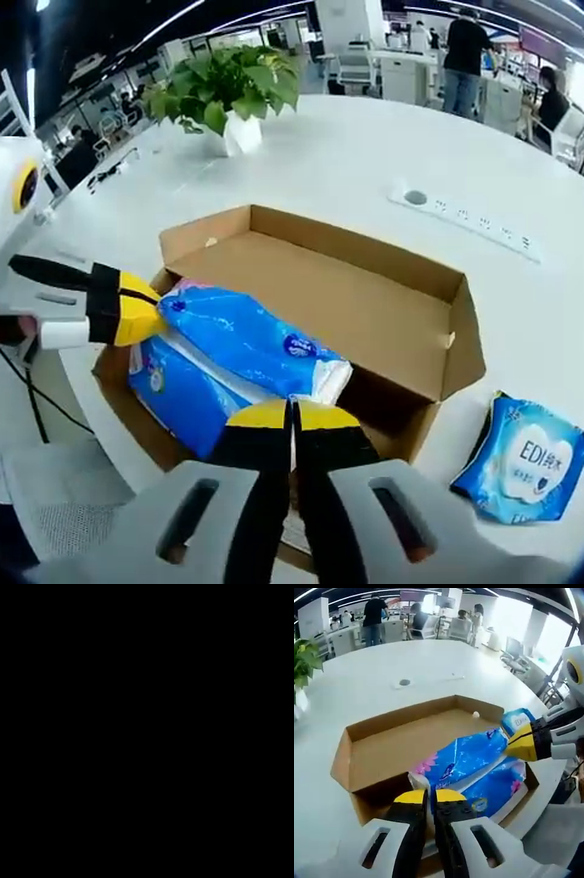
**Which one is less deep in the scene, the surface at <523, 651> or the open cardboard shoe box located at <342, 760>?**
open cardboard shoe box located at <342, 760>

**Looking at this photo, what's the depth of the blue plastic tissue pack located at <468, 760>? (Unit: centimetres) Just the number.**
13

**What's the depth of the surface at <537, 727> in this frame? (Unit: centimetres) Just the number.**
12

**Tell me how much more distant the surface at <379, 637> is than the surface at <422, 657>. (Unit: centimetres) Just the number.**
139

